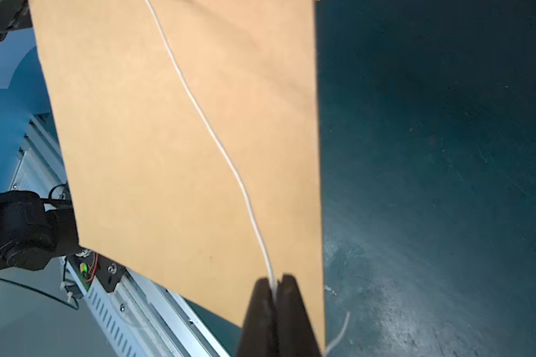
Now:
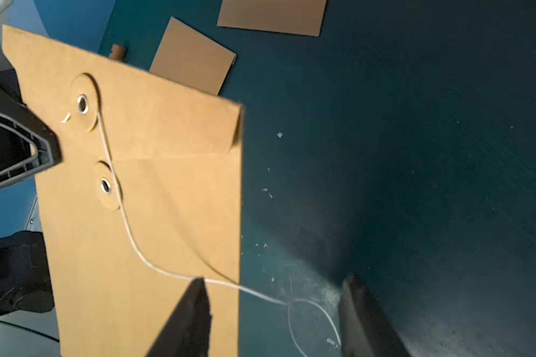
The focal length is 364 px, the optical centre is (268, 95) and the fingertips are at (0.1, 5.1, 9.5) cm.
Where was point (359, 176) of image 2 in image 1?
[358, 136]
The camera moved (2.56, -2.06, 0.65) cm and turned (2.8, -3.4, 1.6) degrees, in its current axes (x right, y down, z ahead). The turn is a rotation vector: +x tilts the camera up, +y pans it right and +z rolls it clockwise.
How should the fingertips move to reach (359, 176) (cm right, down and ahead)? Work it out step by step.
Same point in image 1: (358, 136)
Lens distortion: small, but non-square pixels can throw off triangulation
Depth ~ 34.7 cm
Right of the camera ~ 8.7 cm
Down from the camera ~ 7.3 cm
From the fingertips = (right, down, depth) - fingertips = (8.7, 7.3, 34.7) - (0.1, 5.1, 9.5) = (8.6, 2.2, 25.2) cm
Between the fingers? no
